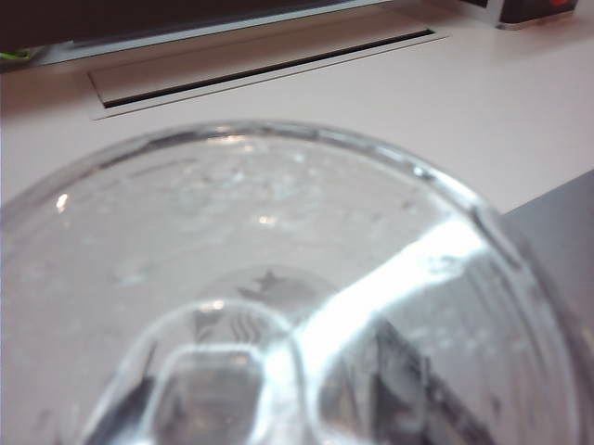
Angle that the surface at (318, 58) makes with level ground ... 0°
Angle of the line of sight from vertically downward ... 48°
